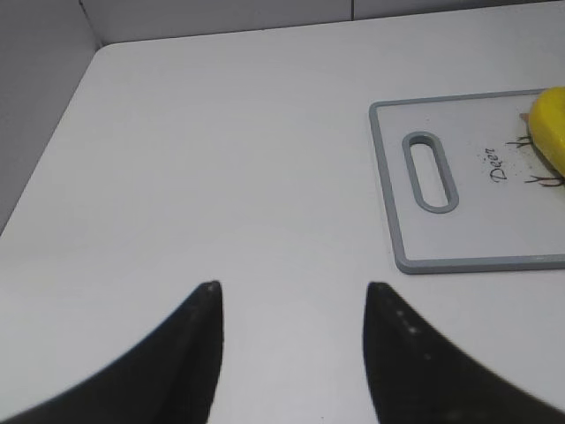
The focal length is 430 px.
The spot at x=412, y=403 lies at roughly 0.080 m from the camera.
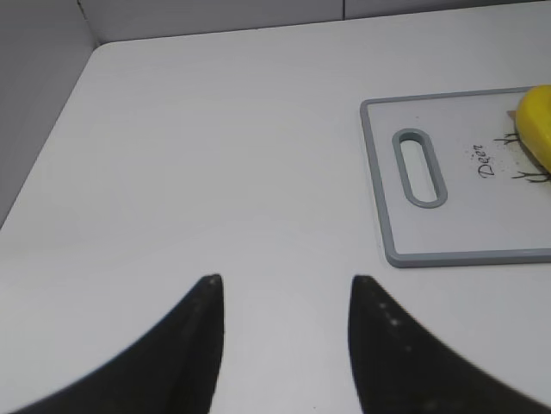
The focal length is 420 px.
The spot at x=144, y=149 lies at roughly 0.513 m from the camera.
